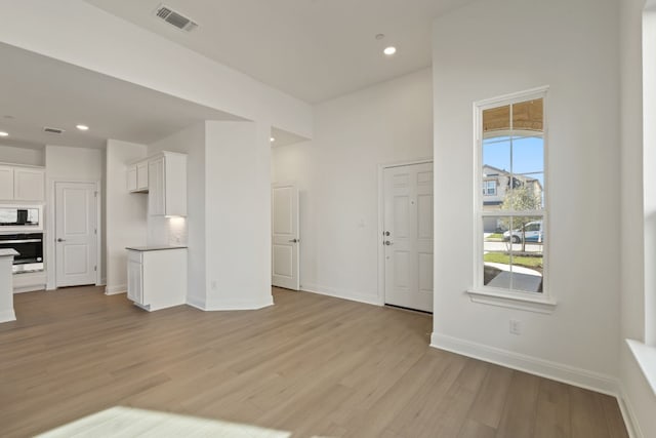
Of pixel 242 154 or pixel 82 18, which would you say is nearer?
pixel 82 18

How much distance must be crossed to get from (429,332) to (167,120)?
468cm

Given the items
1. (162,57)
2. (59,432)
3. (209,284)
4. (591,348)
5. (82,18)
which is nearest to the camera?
(59,432)

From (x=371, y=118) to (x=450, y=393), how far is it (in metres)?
3.86

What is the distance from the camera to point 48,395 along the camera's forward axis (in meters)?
2.31

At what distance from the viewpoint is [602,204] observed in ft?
7.69

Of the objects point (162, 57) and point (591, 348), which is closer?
point (591, 348)

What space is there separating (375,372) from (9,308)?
4914mm

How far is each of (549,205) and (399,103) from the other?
8.70ft

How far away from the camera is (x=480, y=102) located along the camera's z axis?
290 centimetres

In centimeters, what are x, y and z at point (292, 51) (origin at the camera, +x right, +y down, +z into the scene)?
(-45, -214, 384)

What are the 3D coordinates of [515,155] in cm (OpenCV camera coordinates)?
(173, -59, 277)

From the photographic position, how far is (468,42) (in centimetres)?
298

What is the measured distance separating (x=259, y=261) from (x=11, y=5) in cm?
361

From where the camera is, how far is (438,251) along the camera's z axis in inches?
125

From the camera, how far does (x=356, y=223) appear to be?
16.3ft

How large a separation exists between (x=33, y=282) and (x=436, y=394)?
24.3 ft

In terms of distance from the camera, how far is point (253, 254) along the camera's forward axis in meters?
4.60

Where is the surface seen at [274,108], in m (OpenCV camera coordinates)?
(-0.87, -1.79, 4.86)

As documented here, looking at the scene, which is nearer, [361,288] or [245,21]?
[245,21]

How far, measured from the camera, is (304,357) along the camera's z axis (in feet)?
9.63

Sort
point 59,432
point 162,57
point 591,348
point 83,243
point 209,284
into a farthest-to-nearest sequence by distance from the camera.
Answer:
point 83,243 → point 209,284 → point 162,57 → point 591,348 → point 59,432

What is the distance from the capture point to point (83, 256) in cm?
625
